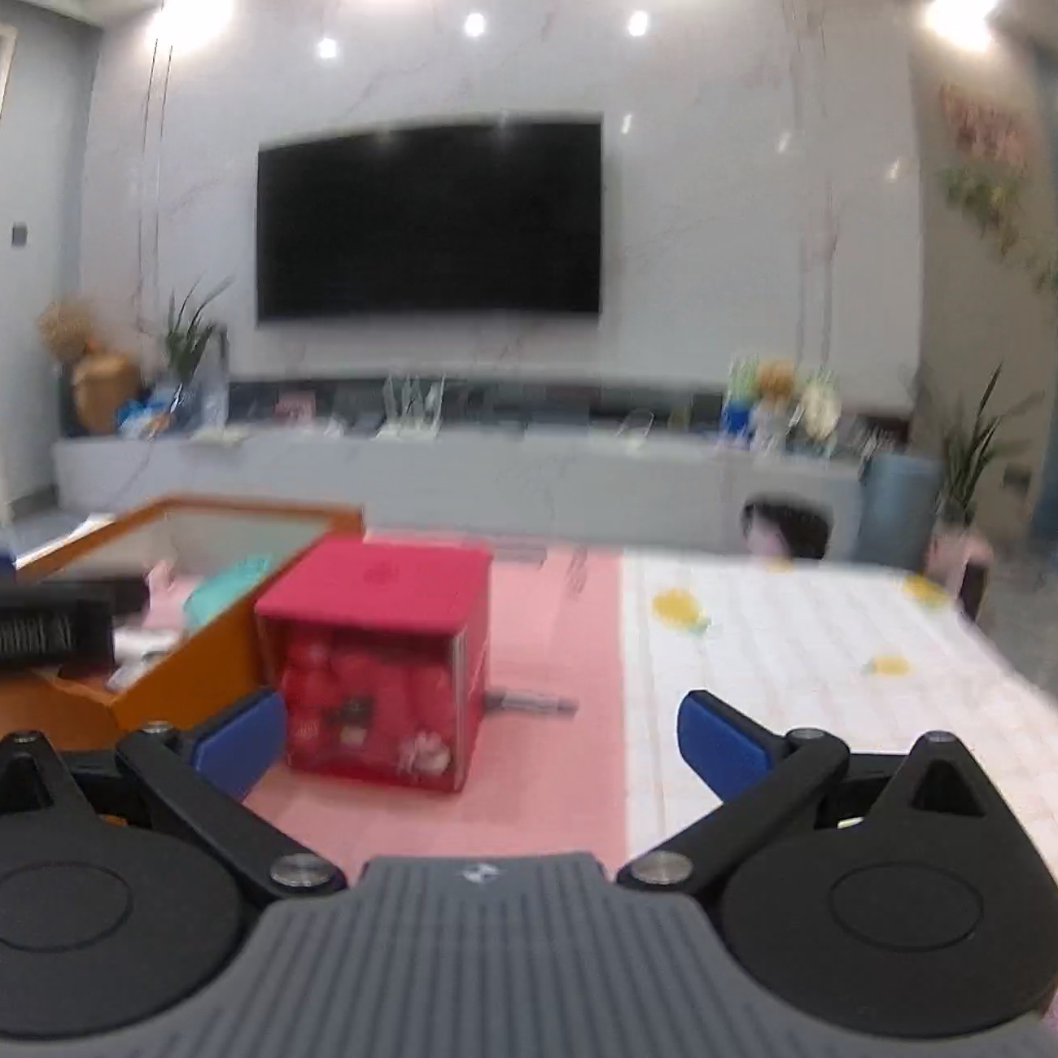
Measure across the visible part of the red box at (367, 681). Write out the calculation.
Actual span ~ 15.3 cm
Edge pixels: (361, 778), (377, 542)
Span in the image = sqrt((377 - 361)**2 + (778 - 542)**2) = 237 px
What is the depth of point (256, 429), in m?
2.087
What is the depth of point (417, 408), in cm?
205.8
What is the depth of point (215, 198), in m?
1.938
